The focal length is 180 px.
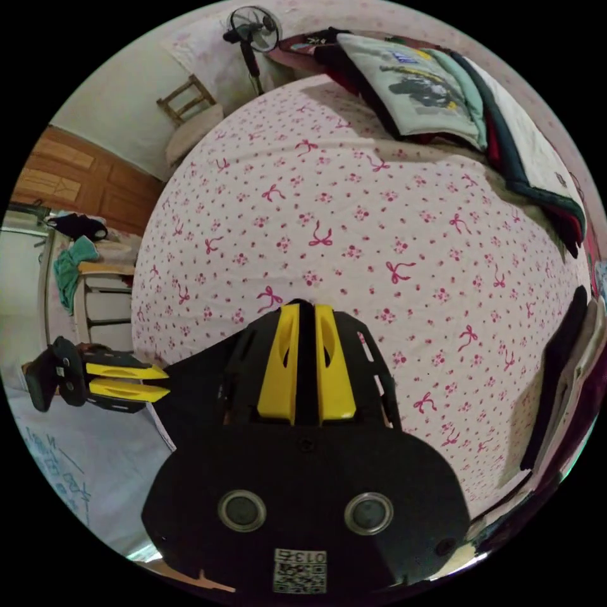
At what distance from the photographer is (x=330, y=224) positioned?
18.1cm

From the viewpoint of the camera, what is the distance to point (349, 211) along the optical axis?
0.579ft

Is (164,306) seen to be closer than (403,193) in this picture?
No

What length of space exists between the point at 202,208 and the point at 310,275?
20.0 cm

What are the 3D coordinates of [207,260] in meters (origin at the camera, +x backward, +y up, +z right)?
(-0.213, 0.064, -0.132)

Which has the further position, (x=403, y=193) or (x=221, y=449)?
(x=403, y=193)

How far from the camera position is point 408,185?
0.16 meters

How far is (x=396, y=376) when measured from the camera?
16.6 centimetres

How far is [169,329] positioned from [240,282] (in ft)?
0.49

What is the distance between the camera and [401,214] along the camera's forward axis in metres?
0.17

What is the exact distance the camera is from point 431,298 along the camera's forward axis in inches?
6.26

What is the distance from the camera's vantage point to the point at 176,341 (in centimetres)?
22.6

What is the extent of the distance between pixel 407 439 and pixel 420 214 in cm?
21.4

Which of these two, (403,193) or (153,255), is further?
(153,255)

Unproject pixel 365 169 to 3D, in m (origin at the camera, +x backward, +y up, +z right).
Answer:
(-0.171, 0.171, 0.075)

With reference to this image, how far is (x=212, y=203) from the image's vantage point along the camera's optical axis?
21.4 cm

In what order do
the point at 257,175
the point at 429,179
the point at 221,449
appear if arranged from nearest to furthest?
1. the point at 221,449
2. the point at 429,179
3. the point at 257,175

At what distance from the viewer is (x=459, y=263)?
15.0 cm

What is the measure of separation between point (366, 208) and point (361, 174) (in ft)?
0.17

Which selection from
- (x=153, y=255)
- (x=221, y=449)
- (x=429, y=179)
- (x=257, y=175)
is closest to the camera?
(x=221, y=449)

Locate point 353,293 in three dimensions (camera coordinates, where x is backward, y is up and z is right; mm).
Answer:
(-176, 16, 50)

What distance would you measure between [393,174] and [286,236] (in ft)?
0.52

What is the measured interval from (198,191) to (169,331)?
23.0 centimetres
